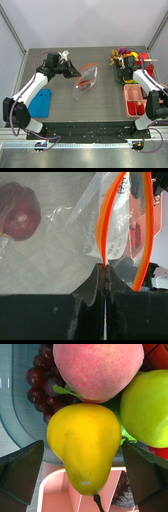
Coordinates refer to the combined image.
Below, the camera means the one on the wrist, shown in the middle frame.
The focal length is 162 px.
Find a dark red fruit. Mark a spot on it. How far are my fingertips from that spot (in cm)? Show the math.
Where the fingertips would meet: pixel (104, 266), depth ≈ 14.9 cm
Dark red fruit: pixel (12, 211), depth ≈ 28.2 cm
Ahead = object depth - fingertip depth = 28.2 - 14.9 = 13.3 cm
Right of the fingertips ≈ -16.5 cm
Down from the fingertips ≈ -8.0 cm
Distance = √(ahead² + right² + down²) = √(13.3² + (-16.5)² + (-8.0)²) = 22.7 cm
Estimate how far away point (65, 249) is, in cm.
40.3
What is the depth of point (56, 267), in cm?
38.9
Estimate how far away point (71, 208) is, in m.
0.388
